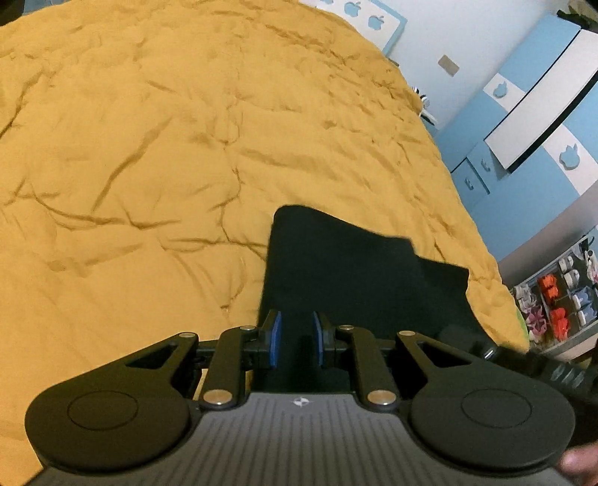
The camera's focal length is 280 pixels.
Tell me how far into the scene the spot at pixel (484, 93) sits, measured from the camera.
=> Close to 56.9 inches.
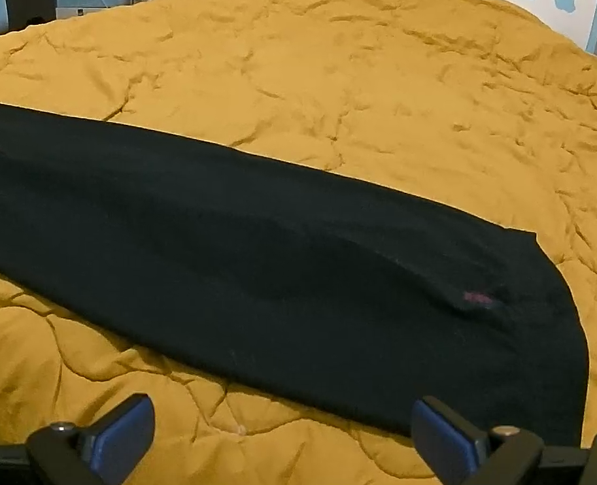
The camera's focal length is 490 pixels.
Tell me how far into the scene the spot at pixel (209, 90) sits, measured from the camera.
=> Close to 29.6 inches.
